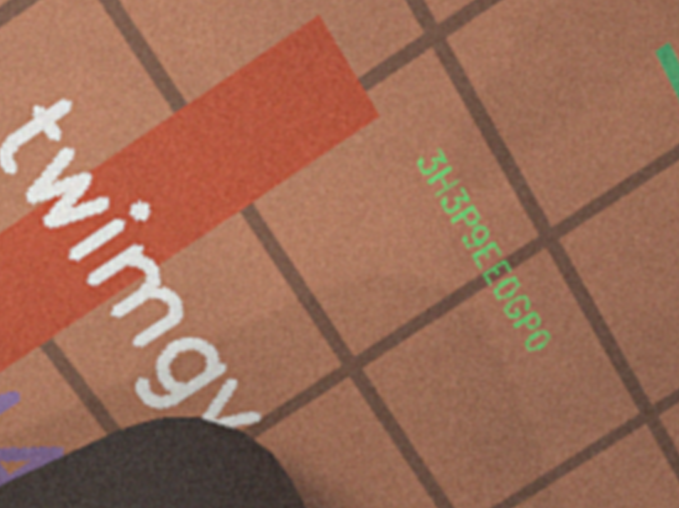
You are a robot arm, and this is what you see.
Operator: Can you see whether the surface at (628, 341) or the surface at (25, 48) is farther from the camera?
A) the surface at (25, 48)
B) the surface at (628, 341)
Robot: B) the surface at (628, 341)
Operator: Can you tell me which is farther away, the surface at (408, 425) or the surface at (144, 136)?
A) the surface at (144, 136)
B) the surface at (408, 425)
Robot: B) the surface at (408, 425)
Operator: Checking: how far is the surface at (90, 80) from my camera right now?
A) 13 cm
B) 9 cm
C) 7 cm
D) 19 cm
Robot: D) 19 cm
